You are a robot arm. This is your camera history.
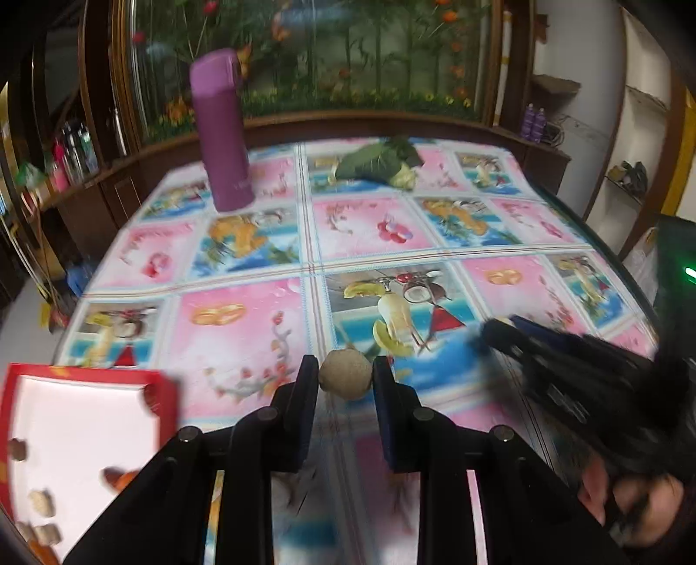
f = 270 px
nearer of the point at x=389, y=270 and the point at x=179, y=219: point at x=389, y=270
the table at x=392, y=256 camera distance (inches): 10.7
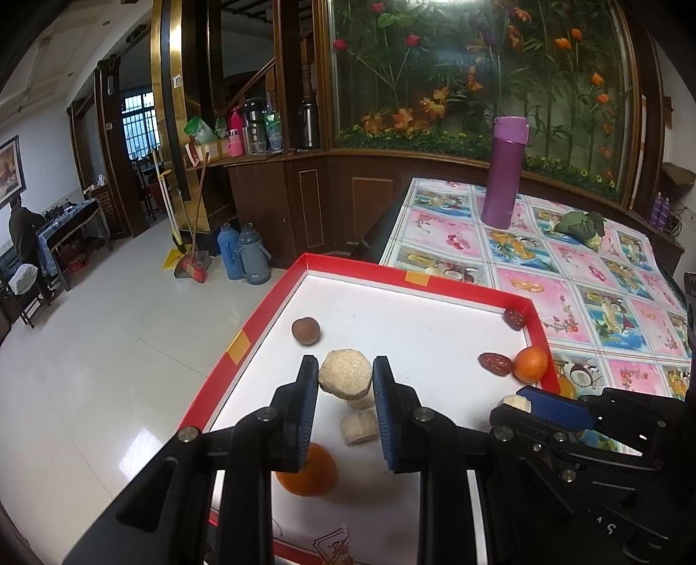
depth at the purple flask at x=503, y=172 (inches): 15.1
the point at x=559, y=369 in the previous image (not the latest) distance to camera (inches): 3.5
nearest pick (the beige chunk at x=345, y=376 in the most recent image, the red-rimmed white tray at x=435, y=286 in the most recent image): beige chunk
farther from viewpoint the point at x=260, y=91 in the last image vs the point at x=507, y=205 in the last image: point at x=260, y=91 in the last image
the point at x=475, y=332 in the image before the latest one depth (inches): 8.2
